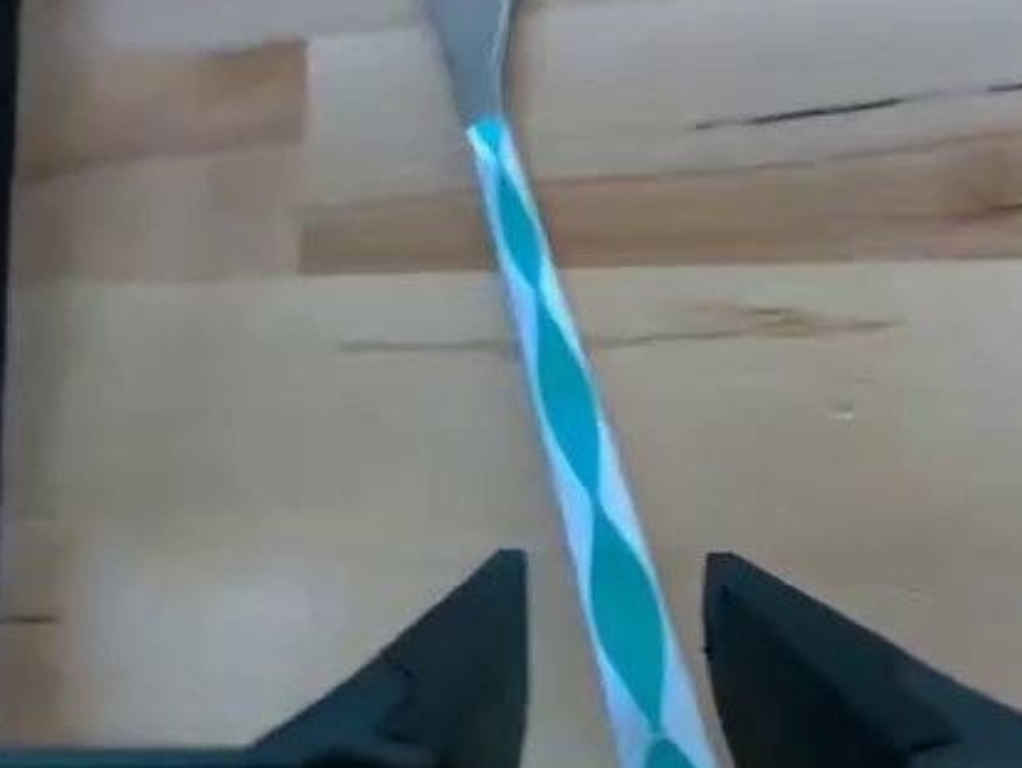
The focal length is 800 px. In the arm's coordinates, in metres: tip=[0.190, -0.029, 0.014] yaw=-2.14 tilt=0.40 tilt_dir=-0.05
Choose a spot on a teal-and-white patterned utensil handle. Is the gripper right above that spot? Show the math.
Teal-and-white patterned utensil handle: pixel (576, 487)
Spot straight below the gripper: (629, 569)
Error right in the image: about -0.010 m
Error up in the image: about 0.012 m
Image right, in the arm's axes = (cos(yaw), sin(yaw)) = (cos(-2.14), sin(-2.14)) = (-0.539, -0.842)
Image up, in the arm's axes = (-sin(yaw), cos(yaw)) = (0.842, -0.539)
Move = error right * image right + error up * image up = -0.010 * (-0.539, -0.842) + 0.012 * (0.842, -0.539) = (0.015, 0.002) m
Target = tip + move = (0.190, -0.029) + (0.015, 0.002) = (0.205, -0.027) m
Length of the move = sqrt(0.015^2 + 0.002^2) = 0.015 m
Lined up (within 0.02 m)? 0.015 < 0.02, so yes
